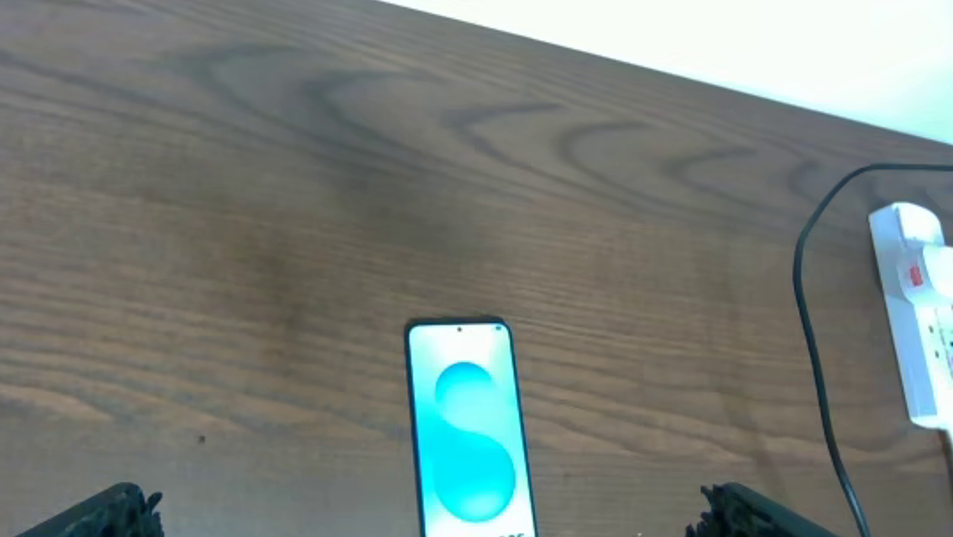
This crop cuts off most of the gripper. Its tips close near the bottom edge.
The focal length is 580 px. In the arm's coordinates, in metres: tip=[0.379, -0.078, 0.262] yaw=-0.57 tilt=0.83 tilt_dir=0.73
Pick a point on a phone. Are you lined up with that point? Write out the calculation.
Phone: at (466, 421)
Where the gripper would land if lowered vertically: (292, 511)
Gap right in the image ≈ 0.106 m
Gap up in the image ≈ 0.056 m
Image right, in the arm's axes = (cos(yaw), sin(yaw)) = (cos(-0.57), sin(-0.57)) = (0.842, -0.540)
Image up, in the arm's axes = (-sin(yaw), cos(yaw)) = (0.540, 0.842)
Move = gap right × image right + gap up × image up = 0.106 × (0.842, -0.540) + 0.056 × (0.540, 0.842) = (0.119, -0.010) m
Target = tip + move = (0.379, -0.078) + (0.119, -0.010) = (0.498, -0.088) m
Distance to move = √(0.119² + (-0.010)²) = 0.119 m
Lined up (within 0.02 m)? 0.119 ≥ 0.02, so no
